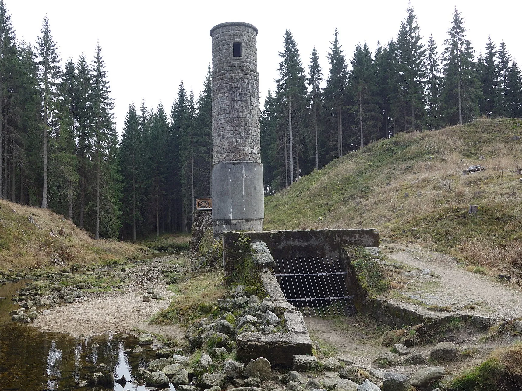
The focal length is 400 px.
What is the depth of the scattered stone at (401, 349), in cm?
620.7
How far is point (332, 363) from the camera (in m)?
5.957
